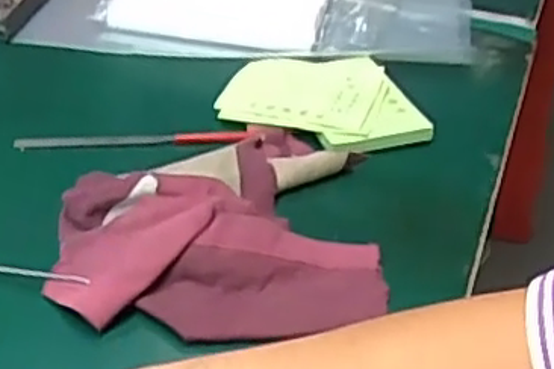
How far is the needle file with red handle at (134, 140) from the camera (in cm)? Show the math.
Opposite edges: (13, 146), (247, 137)
True size ~ 14.2 cm
Size in the image = sqrt((247 - 13)**2 + (146 - 137)**2) = 234 px
Focal length ~ 870 px
Distance from the camera = focal length * true size / size in the image = 870 * 14.2 / 234 = 52.8 cm
